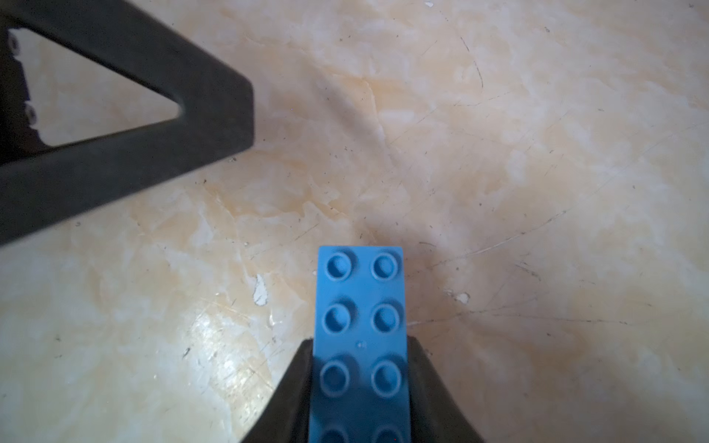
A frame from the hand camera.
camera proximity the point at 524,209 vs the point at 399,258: The point at 399,258
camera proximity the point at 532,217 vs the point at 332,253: The point at 332,253
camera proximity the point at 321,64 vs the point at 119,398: The point at 119,398
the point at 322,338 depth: 3.2 inches
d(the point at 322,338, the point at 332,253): 1.0 inches
